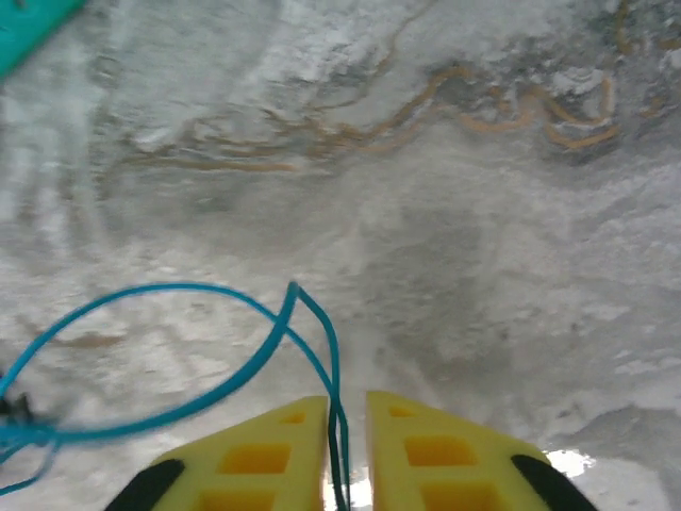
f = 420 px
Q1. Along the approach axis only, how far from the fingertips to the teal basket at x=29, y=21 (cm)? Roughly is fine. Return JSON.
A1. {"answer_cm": 8}

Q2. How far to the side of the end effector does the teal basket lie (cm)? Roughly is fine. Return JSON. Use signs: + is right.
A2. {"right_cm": -10}

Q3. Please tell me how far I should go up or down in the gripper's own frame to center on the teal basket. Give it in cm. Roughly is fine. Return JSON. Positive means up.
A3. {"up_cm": 8}

